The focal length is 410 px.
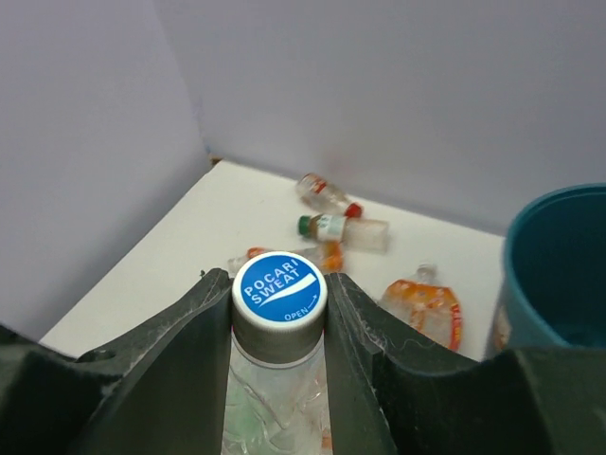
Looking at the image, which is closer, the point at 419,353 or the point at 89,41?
the point at 419,353

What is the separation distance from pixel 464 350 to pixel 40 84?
0.790 metres

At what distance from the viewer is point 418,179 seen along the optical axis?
787 mm

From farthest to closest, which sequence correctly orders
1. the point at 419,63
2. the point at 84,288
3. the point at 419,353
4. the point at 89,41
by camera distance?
the point at 84,288, the point at 89,41, the point at 419,63, the point at 419,353

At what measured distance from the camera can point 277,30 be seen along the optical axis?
71.4cm

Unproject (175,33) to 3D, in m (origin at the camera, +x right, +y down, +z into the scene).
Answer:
(-0.262, -0.397, 0.828)

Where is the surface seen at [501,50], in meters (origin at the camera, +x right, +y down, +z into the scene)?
(0.270, -0.241, 0.566)

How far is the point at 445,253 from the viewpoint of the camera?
0.755 meters

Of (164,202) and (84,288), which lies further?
(164,202)

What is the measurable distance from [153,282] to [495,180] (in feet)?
2.137

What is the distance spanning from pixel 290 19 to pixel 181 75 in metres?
0.332

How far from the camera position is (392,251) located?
0.775 metres

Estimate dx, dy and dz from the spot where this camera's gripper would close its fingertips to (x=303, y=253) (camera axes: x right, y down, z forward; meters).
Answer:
(0.009, 0.030, 0.611)

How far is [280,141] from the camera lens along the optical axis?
0.899m

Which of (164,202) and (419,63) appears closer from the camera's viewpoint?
(419,63)

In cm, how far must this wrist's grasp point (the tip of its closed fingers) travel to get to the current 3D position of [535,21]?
55.5

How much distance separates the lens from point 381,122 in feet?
2.427

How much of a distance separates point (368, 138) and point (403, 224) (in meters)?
0.180

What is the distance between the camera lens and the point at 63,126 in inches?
27.59

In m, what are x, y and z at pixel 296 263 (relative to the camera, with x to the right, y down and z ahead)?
(-0.002, 0.011, 0.124)

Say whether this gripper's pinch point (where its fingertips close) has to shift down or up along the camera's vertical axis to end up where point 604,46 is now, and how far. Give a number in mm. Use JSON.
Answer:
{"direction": "up", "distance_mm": 237}

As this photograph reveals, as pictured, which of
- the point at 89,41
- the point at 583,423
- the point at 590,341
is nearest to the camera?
the point at 583,423

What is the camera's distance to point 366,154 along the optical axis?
806 mm

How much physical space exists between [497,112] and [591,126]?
121 mm

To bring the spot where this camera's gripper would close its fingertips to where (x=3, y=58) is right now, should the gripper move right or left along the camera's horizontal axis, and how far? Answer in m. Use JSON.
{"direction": "left", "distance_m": 0.440}

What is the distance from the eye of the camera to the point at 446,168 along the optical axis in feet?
2.420

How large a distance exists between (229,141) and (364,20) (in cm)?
45.9
